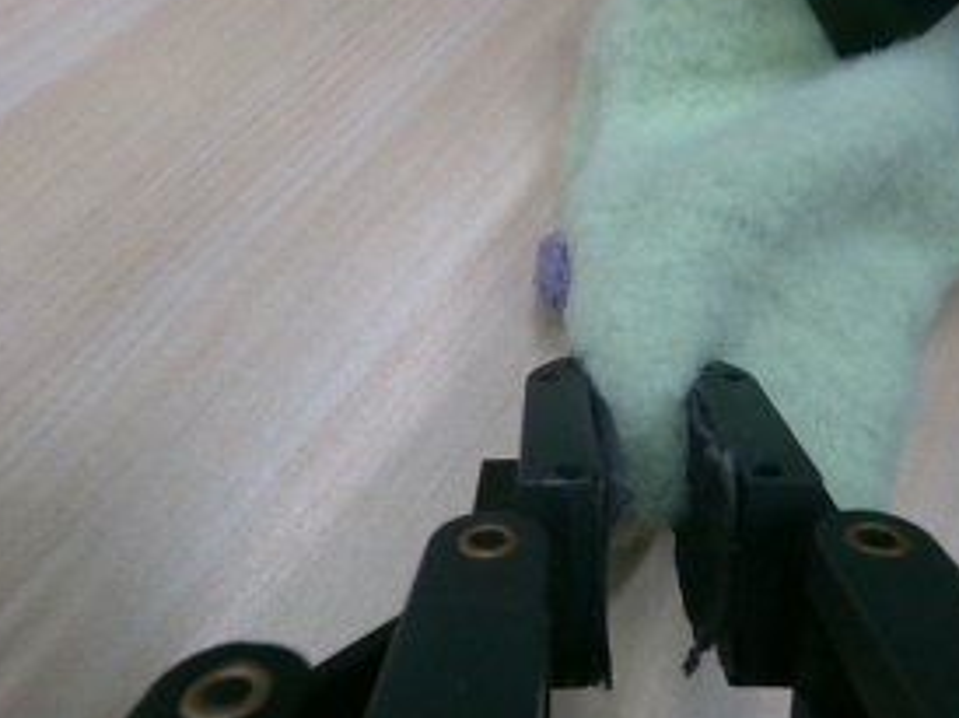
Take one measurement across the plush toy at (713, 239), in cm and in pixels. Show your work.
Actual span ≈ 6.0 cm
Endpoints: (568, 177), (926, 330)
Span in the image = sqrt((926 - 568)^2 + (330 - 177)^2) = 389 px
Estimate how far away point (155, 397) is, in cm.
11.4
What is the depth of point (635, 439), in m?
0.09
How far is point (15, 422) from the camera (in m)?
0.11
